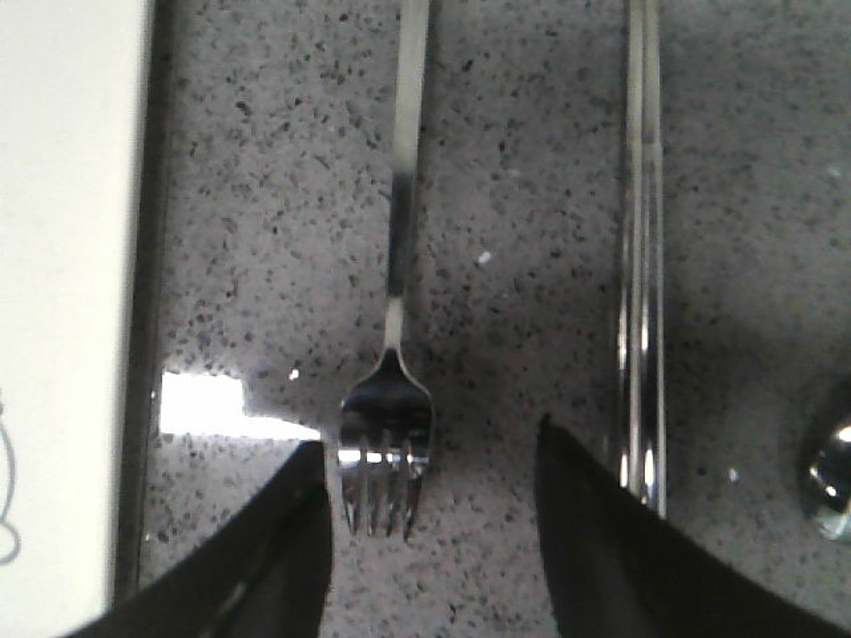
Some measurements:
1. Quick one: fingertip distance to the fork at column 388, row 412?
Right now, the fork at column 388, row 412 is 57 mm from the gripper tips.
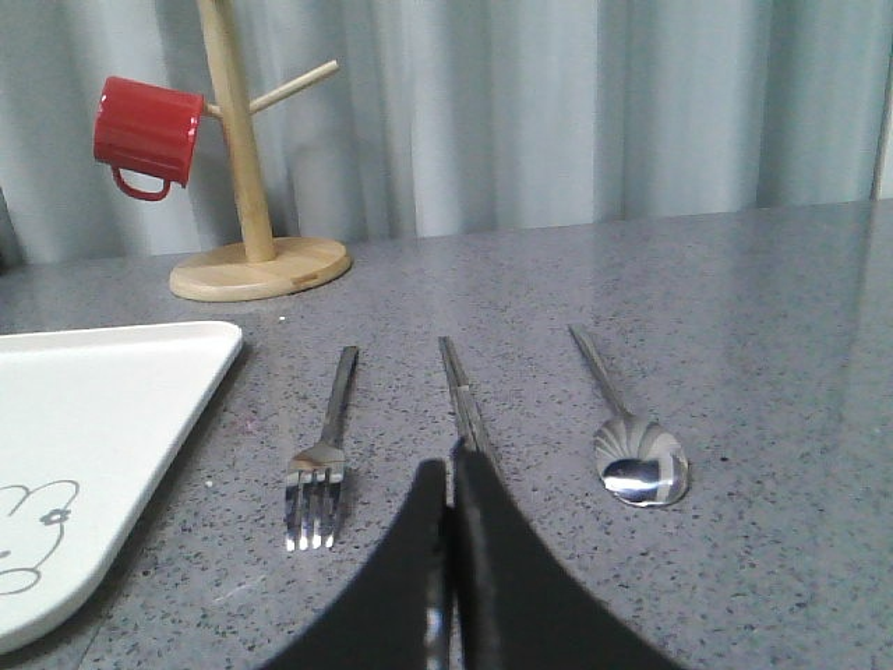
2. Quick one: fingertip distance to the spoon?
Right now, the spoon is 197 mm from the gripper tips.
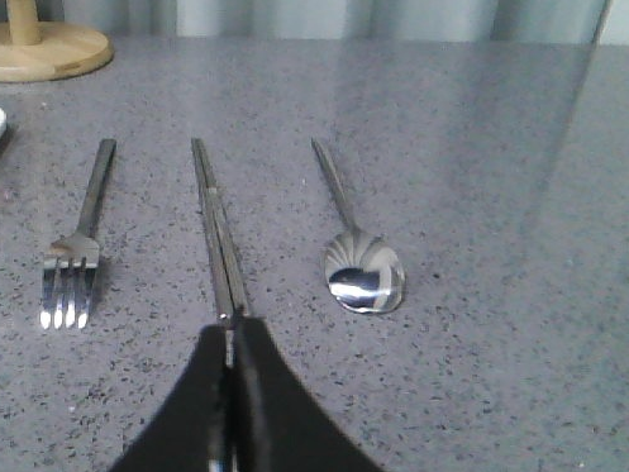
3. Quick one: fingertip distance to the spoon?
Right now, the spoon is 189 mm from the gripper tips.
